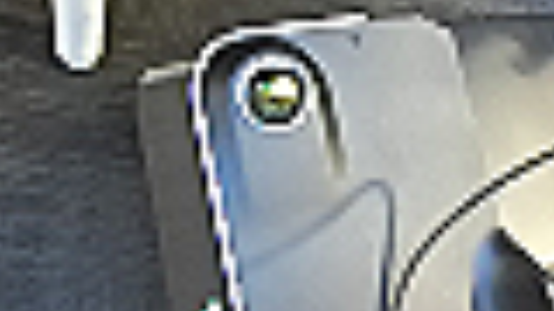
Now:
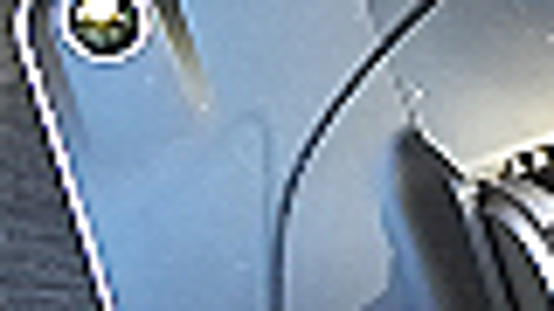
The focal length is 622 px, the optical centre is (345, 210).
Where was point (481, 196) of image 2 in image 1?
out of view
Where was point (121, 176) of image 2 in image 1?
[269, 234]
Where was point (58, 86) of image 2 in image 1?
[225, 149]
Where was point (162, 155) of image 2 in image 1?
[305, 221]
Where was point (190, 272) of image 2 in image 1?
out of view
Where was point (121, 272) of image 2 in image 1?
out of view
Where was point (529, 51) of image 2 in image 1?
out of view
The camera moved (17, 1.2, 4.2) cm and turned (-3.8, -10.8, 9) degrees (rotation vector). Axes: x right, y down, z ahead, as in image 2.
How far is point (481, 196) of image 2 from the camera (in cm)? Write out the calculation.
In image 1: out of view, so can't triangulate
Depth: about 38.2 cm
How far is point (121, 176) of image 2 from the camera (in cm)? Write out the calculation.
In image 1: (269, 234)
Lens distortion: small
Without the rotation = (269, 234) rotated by (3.8, 10.8, -9) degrees = (388, 195)
Disparity in x = 388 - 121 = 267 px
Pixels from centre = 388 - 345 = 43 px
Depth = (focal length * move right - pixels from centre * move ahead) / disparity = (622 * 17 - 43 * 4.2) / 267 = (10574 - 180.6) / 267 = 10393.4 / 267 = 38.9 cm
